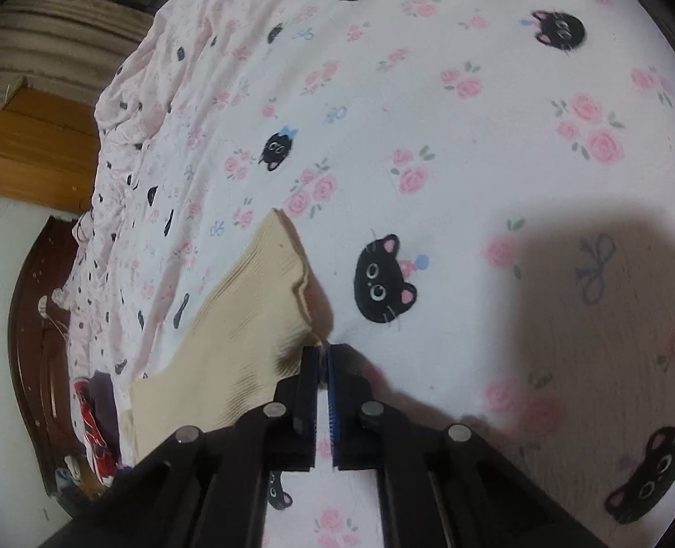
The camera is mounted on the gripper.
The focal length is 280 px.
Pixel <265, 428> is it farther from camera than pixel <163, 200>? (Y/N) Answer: N
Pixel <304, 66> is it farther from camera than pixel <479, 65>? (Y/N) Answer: Y
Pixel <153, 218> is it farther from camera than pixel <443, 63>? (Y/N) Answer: Y
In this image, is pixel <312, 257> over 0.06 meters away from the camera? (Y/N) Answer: Y
